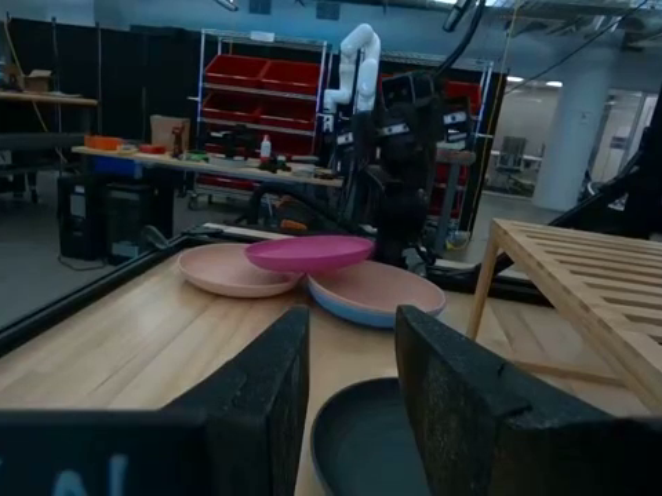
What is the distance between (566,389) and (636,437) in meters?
0.520

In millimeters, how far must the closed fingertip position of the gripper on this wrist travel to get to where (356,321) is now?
453

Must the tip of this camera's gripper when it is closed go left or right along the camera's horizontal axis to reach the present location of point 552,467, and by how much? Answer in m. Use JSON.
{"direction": "right", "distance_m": 0.018}

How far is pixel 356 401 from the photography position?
15.27 inches

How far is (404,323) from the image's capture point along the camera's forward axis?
0.320ft

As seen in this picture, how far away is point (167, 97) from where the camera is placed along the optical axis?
13.769 ft

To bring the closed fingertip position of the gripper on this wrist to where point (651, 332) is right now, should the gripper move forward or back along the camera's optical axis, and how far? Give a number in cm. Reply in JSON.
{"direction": "forward", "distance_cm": 11.9}

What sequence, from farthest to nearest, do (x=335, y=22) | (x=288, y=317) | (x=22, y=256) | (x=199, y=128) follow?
(x=335, y=22)
(x=199, y=128)
(x=22, y=256)
(x=288, y=317)

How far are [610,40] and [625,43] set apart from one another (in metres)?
0.159

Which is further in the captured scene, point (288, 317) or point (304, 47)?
point (304, 47)

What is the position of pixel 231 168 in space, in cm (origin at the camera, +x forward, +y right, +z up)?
(296.5, -66.7, 52.7)

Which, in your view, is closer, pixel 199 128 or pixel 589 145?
pixel 199 128

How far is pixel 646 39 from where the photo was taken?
447.1cm

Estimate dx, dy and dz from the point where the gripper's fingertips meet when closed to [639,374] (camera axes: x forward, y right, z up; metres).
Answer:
(0.082, 0.124, -0.034)

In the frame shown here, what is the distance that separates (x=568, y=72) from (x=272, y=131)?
3.092m

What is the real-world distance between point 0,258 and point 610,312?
3510mm

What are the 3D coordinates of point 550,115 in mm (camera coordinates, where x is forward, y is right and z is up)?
(4650, 2262, 1370)

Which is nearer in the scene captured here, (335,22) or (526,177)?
(335,22)

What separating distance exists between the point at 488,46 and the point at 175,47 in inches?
122.80

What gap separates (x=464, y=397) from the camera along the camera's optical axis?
7.0 cm

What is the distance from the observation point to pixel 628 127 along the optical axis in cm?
458.9

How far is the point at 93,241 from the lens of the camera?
119.03 inches

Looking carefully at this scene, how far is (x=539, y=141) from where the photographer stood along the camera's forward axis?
4.691m

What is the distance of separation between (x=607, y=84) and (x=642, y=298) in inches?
204.13

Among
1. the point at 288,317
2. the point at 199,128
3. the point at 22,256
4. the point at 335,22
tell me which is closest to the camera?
the point at 288,317

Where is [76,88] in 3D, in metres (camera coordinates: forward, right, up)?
(4.254, -2.471, 1.546)

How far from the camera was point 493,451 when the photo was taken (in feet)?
0.204
